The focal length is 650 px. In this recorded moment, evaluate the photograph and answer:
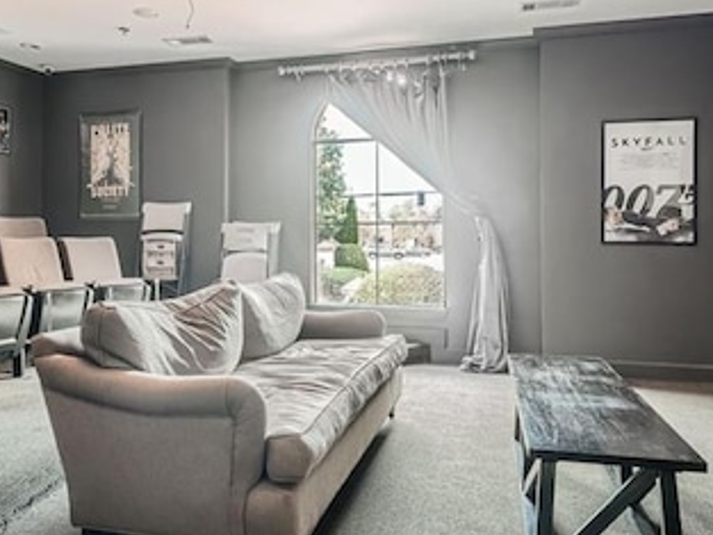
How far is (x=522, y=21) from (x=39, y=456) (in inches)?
179

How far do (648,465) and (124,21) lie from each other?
467 cm

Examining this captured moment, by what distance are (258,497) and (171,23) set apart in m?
4.13

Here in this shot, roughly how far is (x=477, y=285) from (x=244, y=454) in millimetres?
3955

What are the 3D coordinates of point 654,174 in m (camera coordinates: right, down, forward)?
(2.30, -0.74, 5.30)

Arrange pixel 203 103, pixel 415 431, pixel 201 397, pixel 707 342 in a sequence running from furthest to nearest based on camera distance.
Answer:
pixel 203 103, pixel 707 342, pixel 415 431, pixel 201 397

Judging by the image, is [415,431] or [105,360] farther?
[415,431]

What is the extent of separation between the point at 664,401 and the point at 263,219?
12.0 feet

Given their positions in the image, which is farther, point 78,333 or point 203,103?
point 203,103

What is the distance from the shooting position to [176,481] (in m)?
2.11

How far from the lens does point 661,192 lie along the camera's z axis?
17.4 ft

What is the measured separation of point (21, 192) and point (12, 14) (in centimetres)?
222

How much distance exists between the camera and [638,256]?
5.35m

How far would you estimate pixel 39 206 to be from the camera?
665 cm

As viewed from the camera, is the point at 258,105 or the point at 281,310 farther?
the point at 258,105

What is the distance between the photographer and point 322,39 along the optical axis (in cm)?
551

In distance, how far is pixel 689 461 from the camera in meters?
2.07

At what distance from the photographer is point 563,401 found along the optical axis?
270 cm

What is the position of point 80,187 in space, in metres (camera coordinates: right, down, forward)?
(-2.93, -0.85, 6.59)

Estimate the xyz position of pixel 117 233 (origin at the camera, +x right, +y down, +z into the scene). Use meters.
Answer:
(-2.51, -0.36, 6.56)

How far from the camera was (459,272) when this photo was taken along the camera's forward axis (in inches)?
230

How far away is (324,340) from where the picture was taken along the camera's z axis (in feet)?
13.1

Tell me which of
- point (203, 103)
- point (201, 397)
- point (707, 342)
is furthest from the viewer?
point (203, 103)
